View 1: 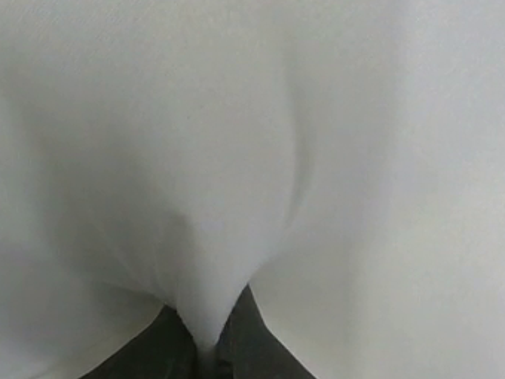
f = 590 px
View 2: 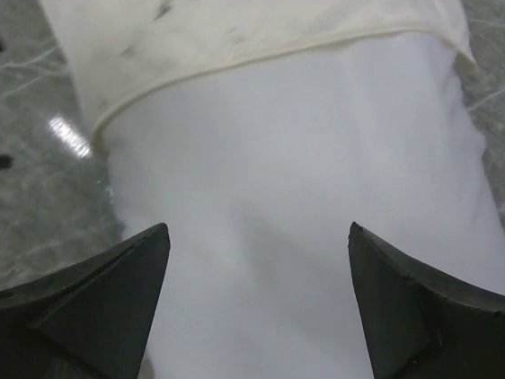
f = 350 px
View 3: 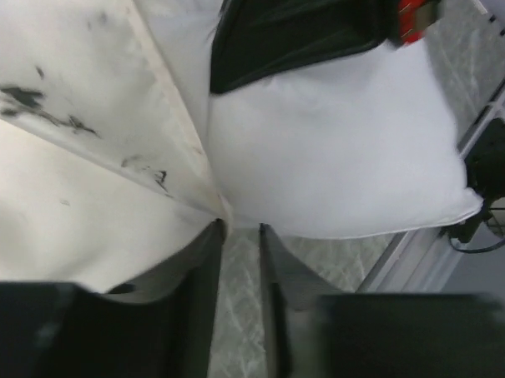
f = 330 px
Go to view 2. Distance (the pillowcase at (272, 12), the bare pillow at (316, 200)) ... 4.4 inches
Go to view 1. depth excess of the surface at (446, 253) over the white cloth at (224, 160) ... 1.2 inches
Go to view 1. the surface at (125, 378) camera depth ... 3.2 inches
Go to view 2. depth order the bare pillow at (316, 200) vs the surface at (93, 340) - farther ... the bare pillow at (316, 200)
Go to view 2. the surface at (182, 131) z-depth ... 8.5 inches
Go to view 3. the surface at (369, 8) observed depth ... 5.1 inches
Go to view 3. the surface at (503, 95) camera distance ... 19.9 inches
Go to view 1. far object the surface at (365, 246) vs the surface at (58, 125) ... the surface at (365, 246)
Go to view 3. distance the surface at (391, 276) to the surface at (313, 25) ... 13.8 inches
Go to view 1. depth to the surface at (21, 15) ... 4.9 inches
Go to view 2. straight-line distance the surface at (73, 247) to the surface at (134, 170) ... 8.6 inches
